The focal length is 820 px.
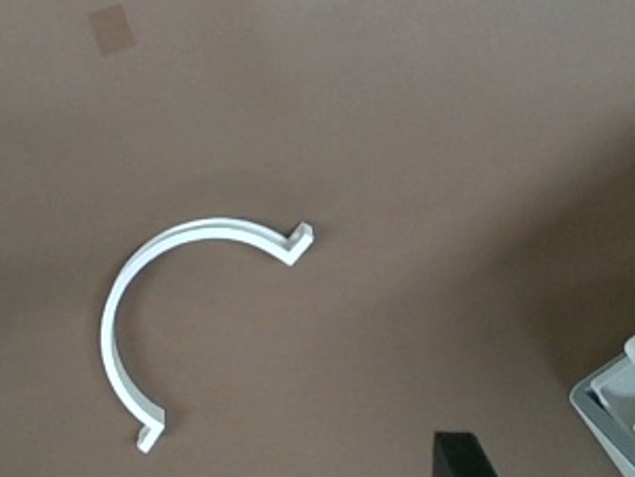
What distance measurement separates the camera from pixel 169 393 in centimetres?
60.0

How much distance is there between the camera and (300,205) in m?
0.58

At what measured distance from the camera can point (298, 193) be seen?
57.5 cm

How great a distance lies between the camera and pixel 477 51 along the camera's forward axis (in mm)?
568

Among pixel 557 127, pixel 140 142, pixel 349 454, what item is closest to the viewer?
pixel 140 142

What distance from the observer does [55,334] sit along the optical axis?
1.888ft

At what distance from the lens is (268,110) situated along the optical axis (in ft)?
1.82

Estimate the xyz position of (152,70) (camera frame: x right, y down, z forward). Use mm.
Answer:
(-111, -113, 536)

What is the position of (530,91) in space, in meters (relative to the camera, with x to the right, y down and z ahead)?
(0.149, -0.104, 0.581)

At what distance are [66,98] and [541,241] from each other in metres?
0.35

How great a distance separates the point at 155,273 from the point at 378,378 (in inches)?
7.18

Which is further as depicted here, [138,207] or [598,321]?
[598,321]

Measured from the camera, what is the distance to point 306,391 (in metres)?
0.62

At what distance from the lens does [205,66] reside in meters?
0.54

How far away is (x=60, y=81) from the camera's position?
0.53 m

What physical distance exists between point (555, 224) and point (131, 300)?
1.017 ft

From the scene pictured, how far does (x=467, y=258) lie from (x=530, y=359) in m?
0.10

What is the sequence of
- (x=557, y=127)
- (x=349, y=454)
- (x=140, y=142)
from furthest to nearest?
(x=349, y=454) → (x=557, y=127) → (x=140, y=142)

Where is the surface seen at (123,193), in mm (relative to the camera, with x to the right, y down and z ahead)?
(-134, -32, 556)

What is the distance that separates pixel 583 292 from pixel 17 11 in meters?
0.45

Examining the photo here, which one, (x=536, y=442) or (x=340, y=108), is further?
(x=536, y=442)

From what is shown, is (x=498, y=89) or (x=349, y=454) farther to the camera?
(x=349, y=454)

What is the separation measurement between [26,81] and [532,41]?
1.145 ft
